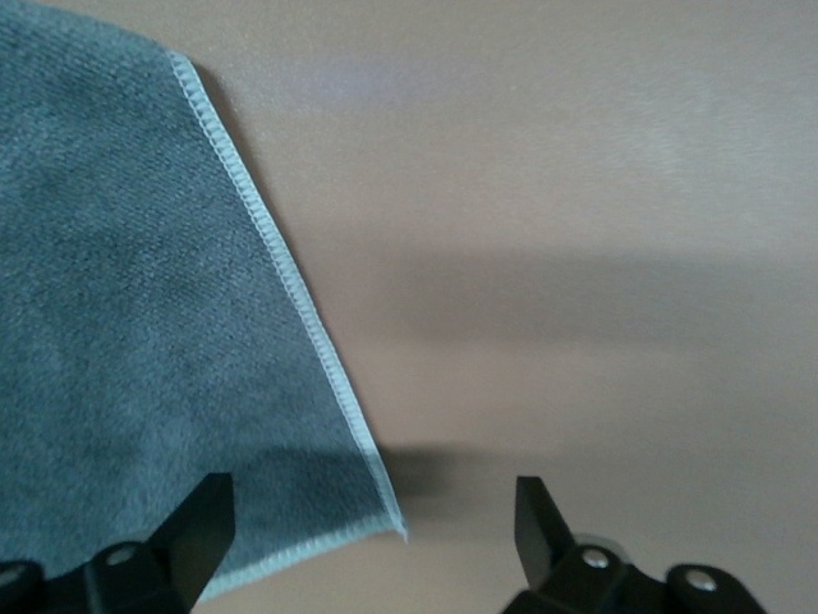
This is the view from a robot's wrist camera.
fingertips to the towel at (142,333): 76mm to the left, 52mm up and 0mm forward
